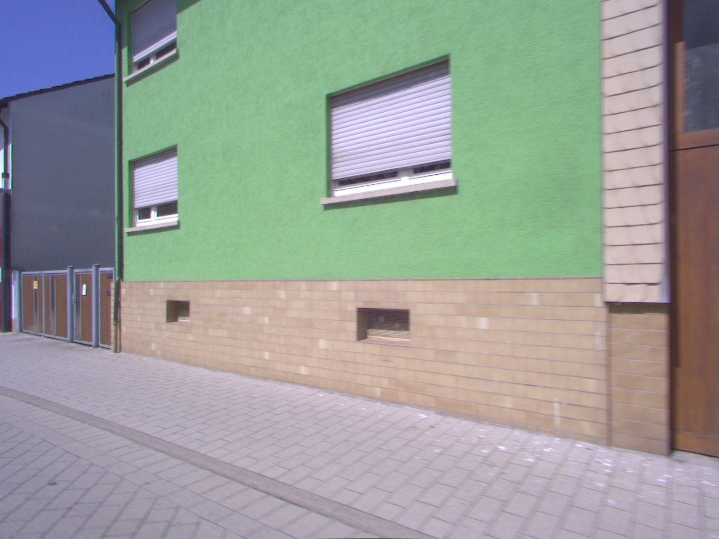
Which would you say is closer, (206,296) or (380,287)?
(380,287)

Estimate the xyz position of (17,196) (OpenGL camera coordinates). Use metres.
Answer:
(-10.18, 2.10, -13.37)

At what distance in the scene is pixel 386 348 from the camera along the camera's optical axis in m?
5.12

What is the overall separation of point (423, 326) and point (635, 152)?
8.22 ft

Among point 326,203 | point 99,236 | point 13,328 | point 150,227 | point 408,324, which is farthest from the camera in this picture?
point 99,236

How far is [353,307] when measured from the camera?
543cm

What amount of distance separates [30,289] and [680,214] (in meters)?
14.9

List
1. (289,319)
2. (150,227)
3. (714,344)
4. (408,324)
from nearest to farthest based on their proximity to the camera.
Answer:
(714,344) → (408,324) → (289,319) → (150,227)

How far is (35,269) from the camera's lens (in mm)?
13674

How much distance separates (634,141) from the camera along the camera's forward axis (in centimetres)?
367

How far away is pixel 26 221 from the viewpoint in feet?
44.4

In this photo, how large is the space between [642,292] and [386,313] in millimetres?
2679

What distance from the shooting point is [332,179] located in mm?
5850

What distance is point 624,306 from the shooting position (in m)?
3.74

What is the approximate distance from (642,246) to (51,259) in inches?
625

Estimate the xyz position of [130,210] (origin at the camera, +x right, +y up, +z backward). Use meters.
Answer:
(-4.61, 1.14, -9.00)

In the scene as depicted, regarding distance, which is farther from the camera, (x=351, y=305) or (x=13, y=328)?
(x=13, y=328)

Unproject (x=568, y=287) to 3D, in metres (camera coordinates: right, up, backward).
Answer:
(1.90, -0.16, -3.97)

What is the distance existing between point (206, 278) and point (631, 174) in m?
6.15

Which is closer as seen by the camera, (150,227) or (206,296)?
(206,296)

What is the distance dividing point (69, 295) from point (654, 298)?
1160cm

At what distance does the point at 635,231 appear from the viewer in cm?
366

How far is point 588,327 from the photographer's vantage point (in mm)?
3855
